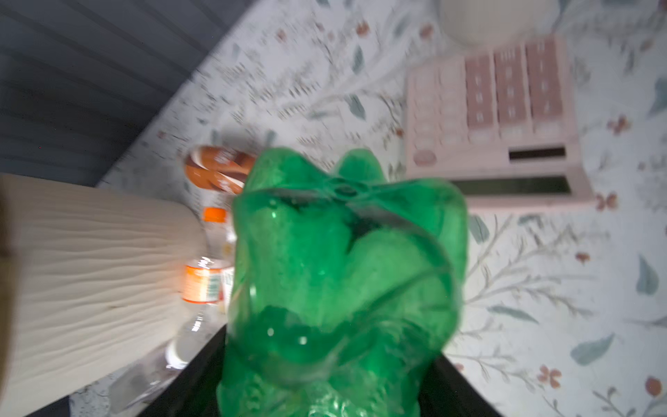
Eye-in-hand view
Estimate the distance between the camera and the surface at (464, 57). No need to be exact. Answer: 9 inches
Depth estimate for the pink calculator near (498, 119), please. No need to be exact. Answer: 8 inches
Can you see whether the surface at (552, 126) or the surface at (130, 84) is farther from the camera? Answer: the surface at (130, 84)
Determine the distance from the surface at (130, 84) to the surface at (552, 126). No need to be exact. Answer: 24 inches
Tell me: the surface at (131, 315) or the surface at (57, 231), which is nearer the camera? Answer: the surface at (57, 231)
